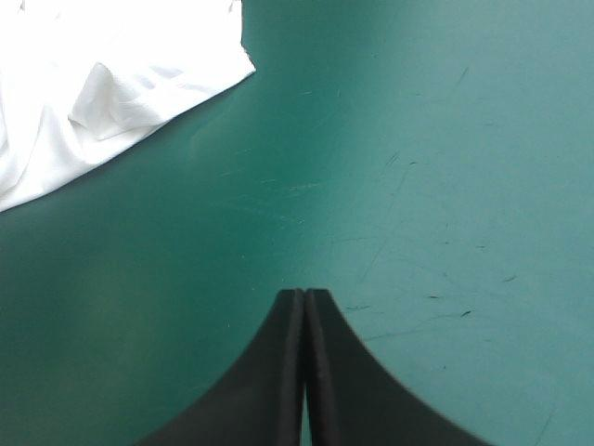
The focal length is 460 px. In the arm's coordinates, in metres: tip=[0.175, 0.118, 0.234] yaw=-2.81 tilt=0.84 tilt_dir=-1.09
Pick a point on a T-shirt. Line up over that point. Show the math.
T-shirt: pixel (110, 94)
Spot straight below the gripper: (338, 380)
Gap right in the picture ≈ -0.153 m
Gap up in the picture ≈ 0.184 m
Picture right, in the arm's axes = (cos(yaw), sin(yaw)) = (cos(-2.81), sin(-2.81)) = (-0.946, -0.326)
Picture up, in the arm's axes = (-sin(yaw), cos(yaw)) = (0.326, -0.946)
Move = gap right * picture right + gap up * picture up = -0.153 * (-0.946, -0.326) + 0.184 * (0.326, -0.946) = (0.205, -0.124) m
New position = tip + move = (0.175, 0.118) + (0.205, -0.124) = (0.380, -0.006) m
Length of the move = sqrt(0.205^2 + (-0.124)^2) = 0.240 m
Lined up already (within 0.02 m)? 0.240 >= 0.02, so no
